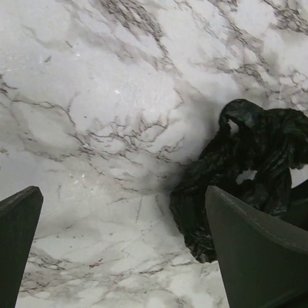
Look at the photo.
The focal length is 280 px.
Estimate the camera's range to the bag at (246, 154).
Its depth is about 0.271 meters.
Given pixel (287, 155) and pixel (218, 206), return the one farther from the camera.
Pixel (287, 155) is farther.
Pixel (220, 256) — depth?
It's 0.125 meters away.
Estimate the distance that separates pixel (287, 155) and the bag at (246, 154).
That's roughly 0.037 meters.
